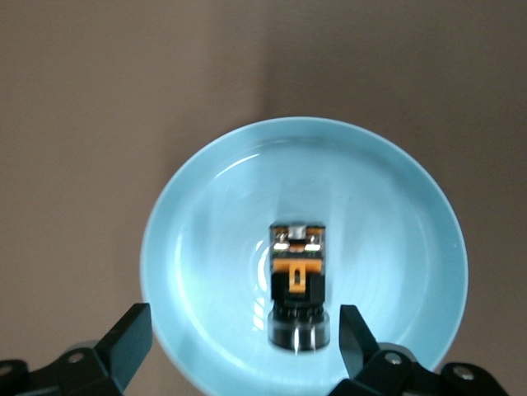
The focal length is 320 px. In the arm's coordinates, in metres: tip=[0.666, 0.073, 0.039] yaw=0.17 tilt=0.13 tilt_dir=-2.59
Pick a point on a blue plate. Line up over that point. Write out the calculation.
Blue plate: pixel (396, 263)
Going straight down, the gripper lands at: (256, 295)
Offset right in the image ≈ 0.083 m
Offset up in the image ≈ 0.021 m
Image right, in the arm's axes = (cos(yaw), sin(yaw)) = (cos(0.17), sin(0.17)) = (0.986, 0.169)
Image up, in the arm's axes = (-sin(yaw), cos(yaw)) = (-0.169, 0.986)
Move = offset right × image right + offset up × image up = 0.083 × (0.986, 0.169) + 0.021 × (-0.169, 0.986) = (0.078, 0.035) m
Goal = tip + move = (0.666, 0.073) + (0.078, 0.035) = (0.744, 0.108) m
Distance to move = √(0.078² + 0.035²) = 0.085 m
Lined up before moving (within 0.02 m)? 0.085 ≥ 0.02, so no
